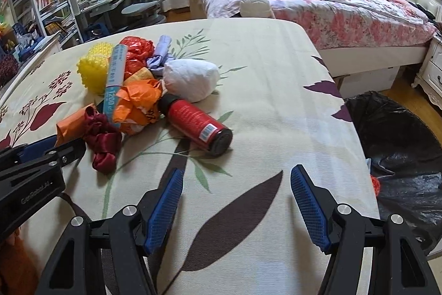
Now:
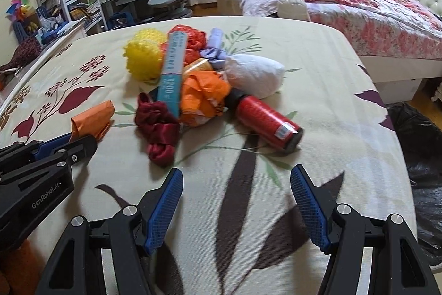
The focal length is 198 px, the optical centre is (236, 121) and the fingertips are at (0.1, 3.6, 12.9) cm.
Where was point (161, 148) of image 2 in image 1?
[102, 157]
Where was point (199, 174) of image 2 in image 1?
[134, 179]
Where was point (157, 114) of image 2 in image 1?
[99, 125]
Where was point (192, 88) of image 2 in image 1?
[123, 99]
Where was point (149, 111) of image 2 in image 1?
[92, 123]
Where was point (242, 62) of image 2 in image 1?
[174, 67]
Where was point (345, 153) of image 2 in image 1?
[285, 151]
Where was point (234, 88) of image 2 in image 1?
[169, 94]
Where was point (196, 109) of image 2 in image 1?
[125, 118]
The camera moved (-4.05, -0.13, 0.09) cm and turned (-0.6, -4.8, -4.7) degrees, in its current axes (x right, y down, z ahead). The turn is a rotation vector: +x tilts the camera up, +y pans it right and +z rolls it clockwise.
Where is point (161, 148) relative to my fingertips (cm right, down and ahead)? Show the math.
Same point in image 1: (102, 157)
Lens distortion: too large to triangulate
Estimated depth ≈ 13.1 cm
Right of the camera ≈ -5.2 cm
Down from the camera ≈ 1.9 cm
Offset = (right, down, depth) - fingertips = (-5.2, 1.9, 13.1) - (0.1, 3.6, 12.9) = (-5.3, -1.7, 0.2) cm
Between the fingers? no
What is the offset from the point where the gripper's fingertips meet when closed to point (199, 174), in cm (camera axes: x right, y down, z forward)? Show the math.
Same point in image 1: (134, 179)
Lens distortion: too large to triangulate
Estimated depth ≈ 13.2 cm
Right of the camera ≈ -2.6 cm
Down from the camera ≈ 3.7 cm
Offset = (right, down, depth) - fingertips = (-2.6, 3.7, 13.2) - (0.1, 3.6, 12.9) = (-2.7, 0.1, 0.3) cm
Between the fingers? maybe
